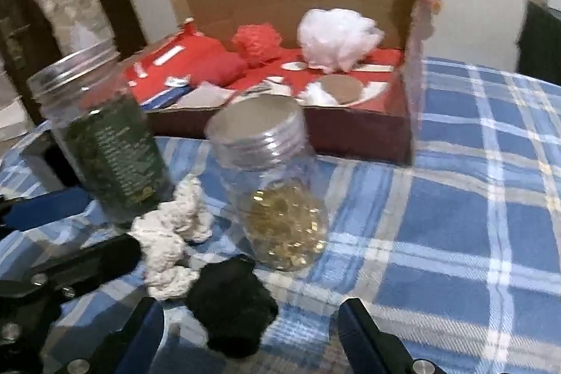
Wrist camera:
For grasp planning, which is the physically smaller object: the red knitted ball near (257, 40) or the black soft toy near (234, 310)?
the black soft toy

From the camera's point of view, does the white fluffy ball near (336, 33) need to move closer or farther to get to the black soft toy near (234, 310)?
closer

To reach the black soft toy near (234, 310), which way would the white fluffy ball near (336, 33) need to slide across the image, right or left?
left

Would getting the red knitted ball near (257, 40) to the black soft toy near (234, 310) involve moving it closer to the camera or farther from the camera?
closer

